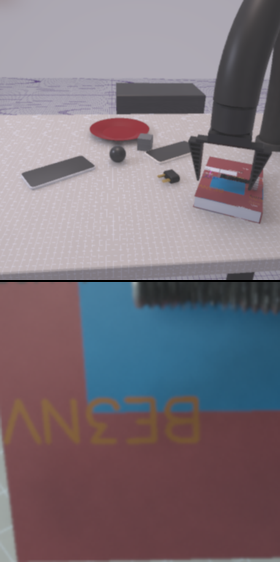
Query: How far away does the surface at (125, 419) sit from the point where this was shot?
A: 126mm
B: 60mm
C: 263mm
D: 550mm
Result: A: 126mm
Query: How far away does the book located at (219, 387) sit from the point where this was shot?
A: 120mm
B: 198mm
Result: A: 120mm
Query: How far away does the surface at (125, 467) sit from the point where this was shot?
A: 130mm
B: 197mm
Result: A: 130mm
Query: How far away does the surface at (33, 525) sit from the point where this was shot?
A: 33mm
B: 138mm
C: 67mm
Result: B: 138mm
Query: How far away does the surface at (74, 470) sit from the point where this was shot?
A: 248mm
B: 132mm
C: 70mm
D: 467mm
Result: B: 132mm
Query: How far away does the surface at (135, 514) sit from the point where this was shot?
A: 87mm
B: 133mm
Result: B: 133mm
